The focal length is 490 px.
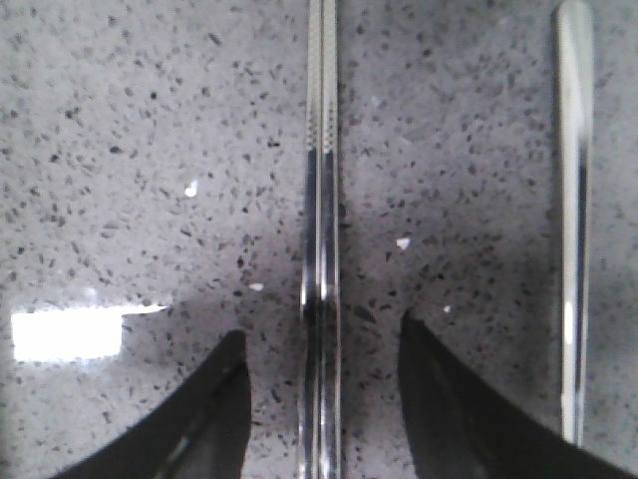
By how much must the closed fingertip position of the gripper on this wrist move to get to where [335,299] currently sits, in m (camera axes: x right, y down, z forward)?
(0.002, -0.012, 0.017)

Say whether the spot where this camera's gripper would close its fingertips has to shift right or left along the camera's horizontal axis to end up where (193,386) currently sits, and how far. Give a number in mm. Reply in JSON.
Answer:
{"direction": "left", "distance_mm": 24}

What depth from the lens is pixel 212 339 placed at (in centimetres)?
13.3

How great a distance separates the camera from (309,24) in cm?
12.8

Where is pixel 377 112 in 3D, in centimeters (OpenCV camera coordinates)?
(1.6, -3.1, 13.1)

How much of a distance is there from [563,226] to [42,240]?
0.14 metres

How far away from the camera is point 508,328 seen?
13.7 cm

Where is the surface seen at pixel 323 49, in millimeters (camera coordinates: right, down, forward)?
(2, -47, 129)

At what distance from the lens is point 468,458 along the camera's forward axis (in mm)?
68

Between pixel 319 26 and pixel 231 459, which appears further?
pixel 319 26

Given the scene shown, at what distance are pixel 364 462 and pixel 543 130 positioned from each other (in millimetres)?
103

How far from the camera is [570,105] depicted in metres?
0.13

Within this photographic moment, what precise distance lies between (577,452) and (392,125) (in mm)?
88

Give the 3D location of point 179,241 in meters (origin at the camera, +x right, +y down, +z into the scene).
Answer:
(-0.036, 0.004, 0.131)

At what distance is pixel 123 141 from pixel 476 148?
0.306ft

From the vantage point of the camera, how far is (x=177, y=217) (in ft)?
0.43

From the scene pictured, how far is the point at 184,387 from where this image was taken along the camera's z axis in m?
0.09

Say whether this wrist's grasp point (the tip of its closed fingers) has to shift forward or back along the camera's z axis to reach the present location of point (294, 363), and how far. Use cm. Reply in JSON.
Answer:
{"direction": "forward", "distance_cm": 1.8}

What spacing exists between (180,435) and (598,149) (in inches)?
4.93

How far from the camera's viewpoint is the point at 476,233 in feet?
0.44

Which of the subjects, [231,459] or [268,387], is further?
[268,387]

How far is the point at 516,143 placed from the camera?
13.3 cm

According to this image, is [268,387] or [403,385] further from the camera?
[268,387]

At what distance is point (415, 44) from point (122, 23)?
0.08 m

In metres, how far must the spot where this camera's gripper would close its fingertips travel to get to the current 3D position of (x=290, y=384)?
0.02
